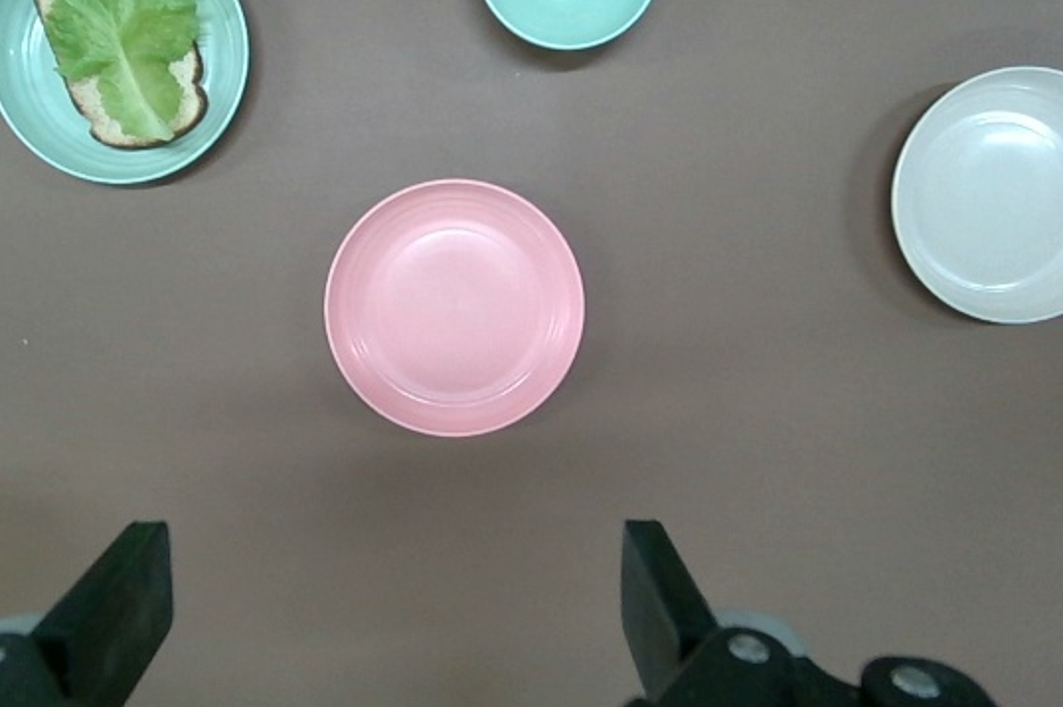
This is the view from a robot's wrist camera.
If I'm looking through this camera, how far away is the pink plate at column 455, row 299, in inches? 23.6
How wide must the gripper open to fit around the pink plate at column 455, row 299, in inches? 7.7
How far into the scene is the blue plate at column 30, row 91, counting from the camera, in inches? 23.1
